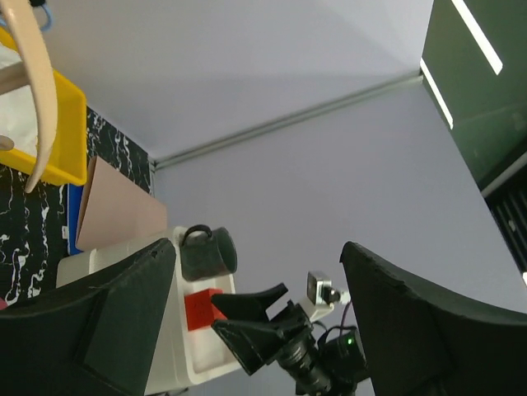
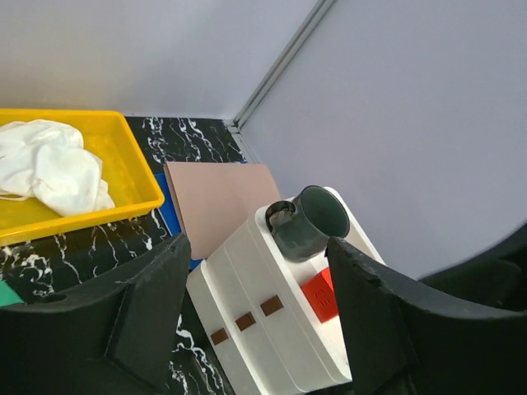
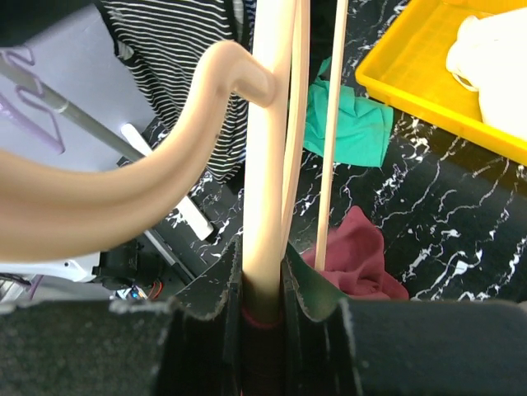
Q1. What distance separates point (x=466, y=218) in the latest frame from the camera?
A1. 45.1 centimetres

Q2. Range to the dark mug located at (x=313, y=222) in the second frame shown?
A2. 45.6 centimetres

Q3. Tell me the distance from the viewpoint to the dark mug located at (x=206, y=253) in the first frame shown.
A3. 56.9 centimetres

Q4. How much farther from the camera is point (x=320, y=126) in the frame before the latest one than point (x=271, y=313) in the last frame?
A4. 78.7 centimetres

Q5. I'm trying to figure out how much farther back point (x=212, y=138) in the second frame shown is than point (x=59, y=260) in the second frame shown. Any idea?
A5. 40.4 centimetres

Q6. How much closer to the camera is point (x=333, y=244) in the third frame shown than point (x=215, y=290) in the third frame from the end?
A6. 11.5 centimetres

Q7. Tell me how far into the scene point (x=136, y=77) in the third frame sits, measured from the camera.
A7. 55.0 centimetres

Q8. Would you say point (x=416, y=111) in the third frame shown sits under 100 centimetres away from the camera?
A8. yes

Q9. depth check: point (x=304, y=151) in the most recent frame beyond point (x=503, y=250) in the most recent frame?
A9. yes

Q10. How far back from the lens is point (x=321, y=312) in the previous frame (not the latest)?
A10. 44.0 centimetres

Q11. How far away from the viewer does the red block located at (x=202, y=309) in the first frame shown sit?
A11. 54.0 centimetres

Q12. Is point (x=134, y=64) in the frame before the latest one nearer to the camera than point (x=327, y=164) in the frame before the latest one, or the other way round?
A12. point (x=134, y=64) in the frame before the latest one

